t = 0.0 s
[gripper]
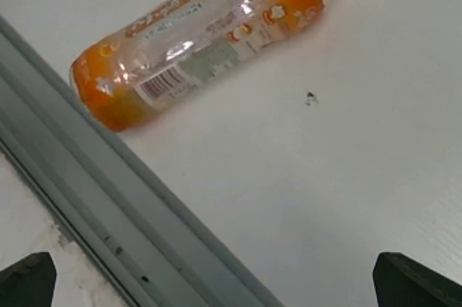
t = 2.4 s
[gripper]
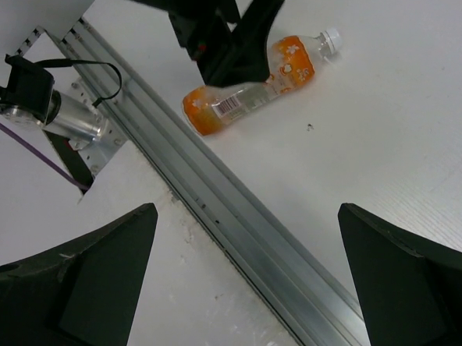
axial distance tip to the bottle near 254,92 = 246mm.
